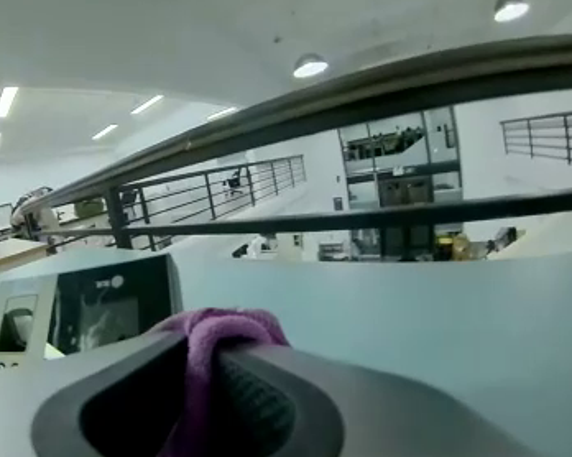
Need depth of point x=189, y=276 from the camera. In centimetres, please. Approximately 38.4cm.
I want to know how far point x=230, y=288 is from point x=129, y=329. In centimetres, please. It comes to 21.6cm.
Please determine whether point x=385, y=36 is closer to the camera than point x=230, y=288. No.
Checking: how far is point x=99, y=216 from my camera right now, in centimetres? It's roughly 206.7cm from the lens.
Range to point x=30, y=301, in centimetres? Depth: 11.2cm.
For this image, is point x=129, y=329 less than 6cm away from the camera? No.
